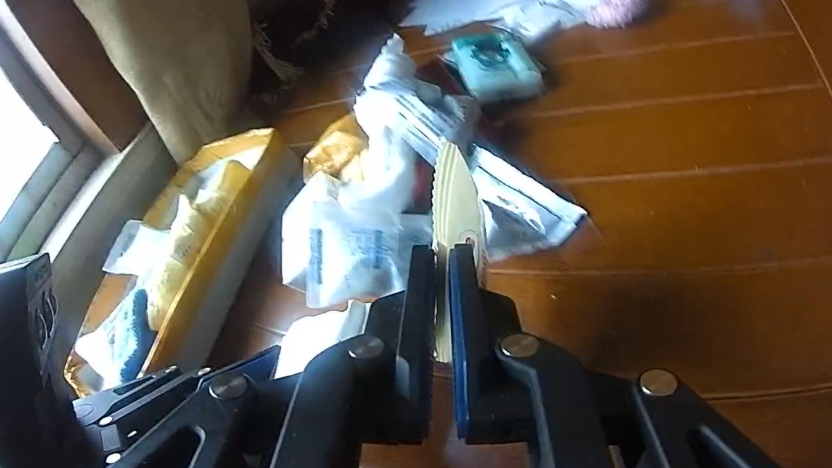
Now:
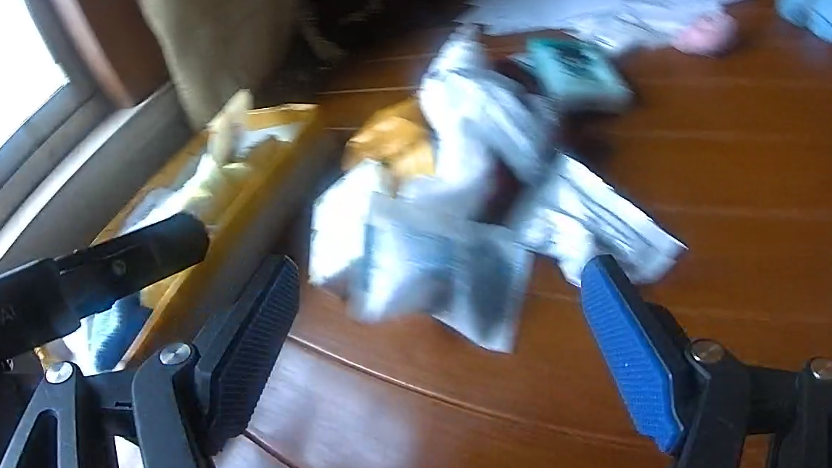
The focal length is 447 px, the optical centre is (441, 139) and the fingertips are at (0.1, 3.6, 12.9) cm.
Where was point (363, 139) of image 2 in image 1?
[314, 154]
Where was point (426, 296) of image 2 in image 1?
[367, 281]
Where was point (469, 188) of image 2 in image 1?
[395, 186]
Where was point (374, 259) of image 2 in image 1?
[324, 257]
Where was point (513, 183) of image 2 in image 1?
[433, 176]
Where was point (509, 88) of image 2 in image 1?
[424, 94]
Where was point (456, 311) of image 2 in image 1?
[394, 290]
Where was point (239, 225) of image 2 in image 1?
[218, 246]
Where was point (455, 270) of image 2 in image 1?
[389, 257]
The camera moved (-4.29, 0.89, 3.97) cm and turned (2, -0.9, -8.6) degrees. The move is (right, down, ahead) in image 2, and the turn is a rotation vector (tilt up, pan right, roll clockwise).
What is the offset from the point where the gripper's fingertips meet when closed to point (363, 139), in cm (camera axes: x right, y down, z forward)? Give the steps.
In image 1: (314, 154)
Lens distortion: too large to triangulate
Estimated depth ≈ 30.7 cm
Right of the camera = (x - centre x) · depth / focal length = (363 - 441) · 30.7 / 447 = -5.4 cm
Down from the camera = (y - centre y) · depth / focal length = (139 - 139) · 30.7 / 447 = 0.0 cm
Offset = (right, down, depth) - fingertips = (-5.4, 0.0, 30.7) - (0.1, 3.6, 12.9) = (-5.5, -3.6, 17.8) cm
Would closing now pinch that exact spot? no
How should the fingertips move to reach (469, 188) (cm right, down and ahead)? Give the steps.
In image 1: (395, 186)
Lens distortion: small
With the camera's turn undone = (395, 186) rotated by (-2, 0.9, 8.6) degrees = (394, 195)
Parallax in x = 394 - 469 = -75 px
Pixels from centre = 394 - 441 = -47 px
Depth = (focal length · move right - pixels from centre · move ahead) / parallax = (447 · (-4.29) - (-47) · 3.97) / (-75) = (-1917.63 - (-186.59)) / (-75) = -1731.04 / (-75) = 23.1 cm
Right of the camera = (x - centre x) · depth / focal length = (469 - 441) · 23.1 / 447 = 1.4 cm
Down from the camera = (y - centre y) · depth / focal length = (188 - 139) · 23.1 / 447 = 2.5 cm
Offset = (right, down, depth) - fingertips = (1.4, 2.5, 23.1) - (0.1, 3.6, 12.9) = (1.3, -1.1, 10.2) cm
Would closing now pinch that exact spot? no
